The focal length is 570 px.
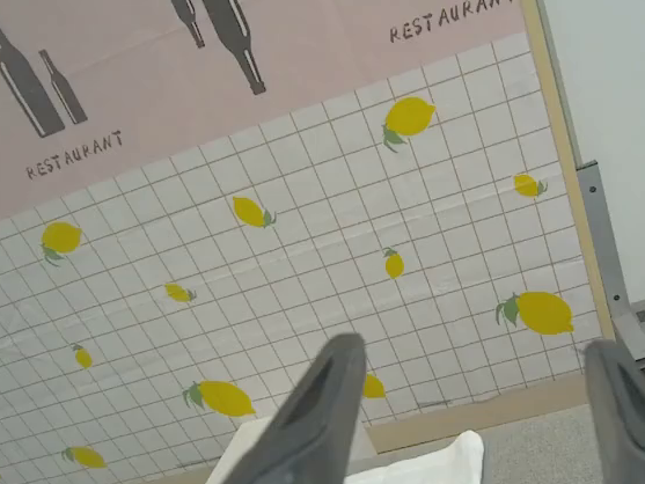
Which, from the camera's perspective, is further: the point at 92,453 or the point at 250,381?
the point at 92,453

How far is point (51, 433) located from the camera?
1.208m

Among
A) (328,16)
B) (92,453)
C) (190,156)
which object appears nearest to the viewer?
(328,16)

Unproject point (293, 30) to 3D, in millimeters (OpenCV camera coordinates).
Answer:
(-33, -281, 819)

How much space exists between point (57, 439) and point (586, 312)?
3.408 feet

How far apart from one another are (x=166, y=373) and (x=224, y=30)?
0.593 metres

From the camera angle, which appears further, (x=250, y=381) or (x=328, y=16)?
(x=250, y=381)

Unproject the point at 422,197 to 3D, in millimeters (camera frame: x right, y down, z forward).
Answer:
(149, -66, 846)

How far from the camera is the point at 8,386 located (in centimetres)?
118.5

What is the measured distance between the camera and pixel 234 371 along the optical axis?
1048 millimetres

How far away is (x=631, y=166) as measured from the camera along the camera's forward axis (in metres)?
0.917

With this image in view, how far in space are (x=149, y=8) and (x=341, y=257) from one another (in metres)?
0.425

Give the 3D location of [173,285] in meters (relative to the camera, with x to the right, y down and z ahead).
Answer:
(-0.238, 0.075, 1.012)

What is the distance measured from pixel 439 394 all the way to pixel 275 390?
0.972 feet

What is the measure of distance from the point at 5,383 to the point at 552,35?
1.161m

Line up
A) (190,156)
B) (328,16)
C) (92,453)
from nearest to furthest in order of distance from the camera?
(328,16) → (190,156) → (92,453)

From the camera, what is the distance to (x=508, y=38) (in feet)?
2.435

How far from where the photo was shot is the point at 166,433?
114.2cm

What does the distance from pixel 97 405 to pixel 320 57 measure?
77.3 cm

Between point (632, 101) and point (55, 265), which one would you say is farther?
point (55, 265)

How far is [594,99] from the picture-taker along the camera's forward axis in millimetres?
900

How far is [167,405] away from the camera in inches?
43.83

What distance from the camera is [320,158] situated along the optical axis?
2.856 feet
